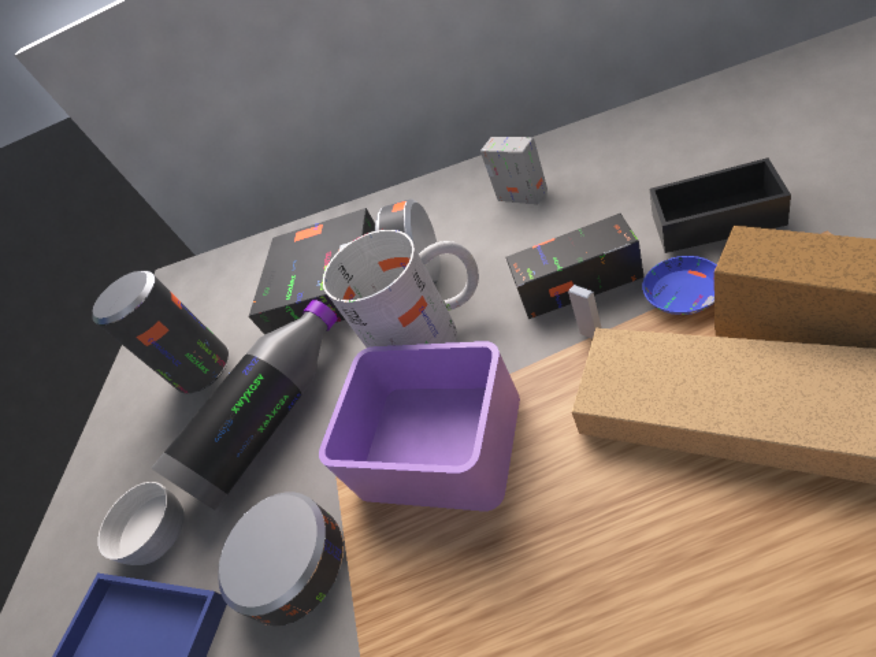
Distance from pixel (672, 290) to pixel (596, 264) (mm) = 63 mm
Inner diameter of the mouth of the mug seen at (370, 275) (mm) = 76 mm
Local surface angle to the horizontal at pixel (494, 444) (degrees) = 90°
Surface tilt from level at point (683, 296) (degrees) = 0°
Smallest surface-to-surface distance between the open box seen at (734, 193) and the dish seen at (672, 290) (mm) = 21 mm
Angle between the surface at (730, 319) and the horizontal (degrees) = 90°
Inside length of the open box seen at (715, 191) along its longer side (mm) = 87 mm
